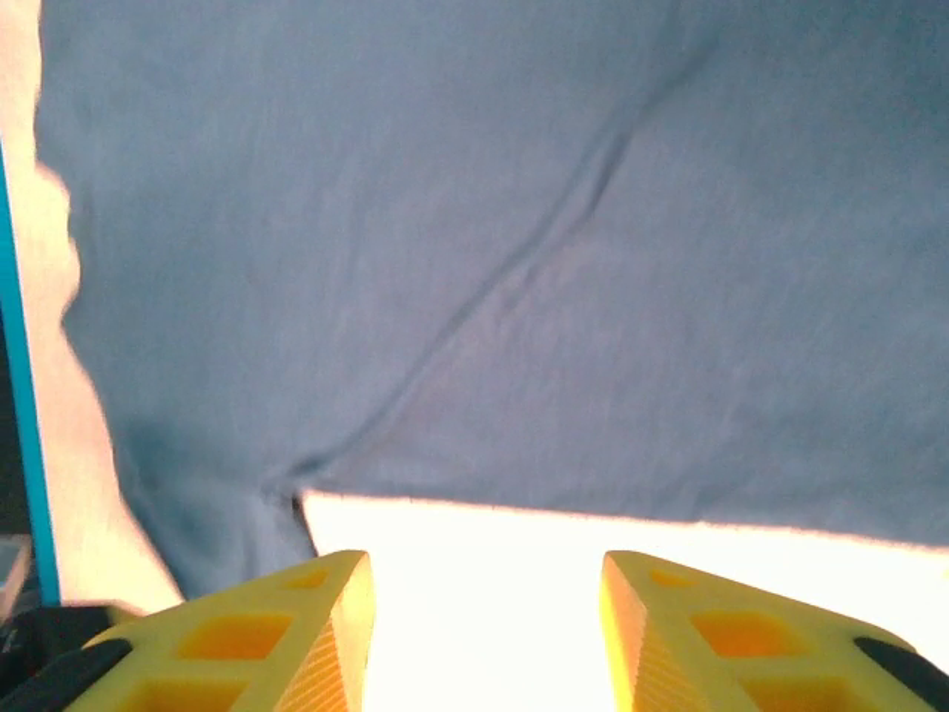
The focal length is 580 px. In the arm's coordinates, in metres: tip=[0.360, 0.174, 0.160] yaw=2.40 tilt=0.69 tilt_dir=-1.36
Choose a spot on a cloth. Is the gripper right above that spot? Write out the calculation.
Cloth: pixel (598, 255)
Going straight down, the gripper lands at: (707, 425)
Offset right in the image ≈ -0.043 m
Offset up in the image ≈ 0.065 m
Image right, in the arm's axes = (cos(yaw), sin(yaw)) = (cos(2.40), sin(2.40)) = (-0.737, 0.675)
Image up, in the arm's axes = (-sin(yaw), cos(yaw)) = (-0.675, -0.737)
Move = offset right × image right + offset up × image up = -0.043 × (-0.737, 0.675) + 0.065 × (-0.675, -0.737) = (-0.012, -0.077) m
Target = tip + move = (0.360, 0.174) + (-0.012, -0.077) = (0.348, 0.097) m
Length of the move = √((-0.012)² + (-0.077)²) = 0.078 m
Lined up (within 0.02 m)? 0.078 ≥ 0.02, so no
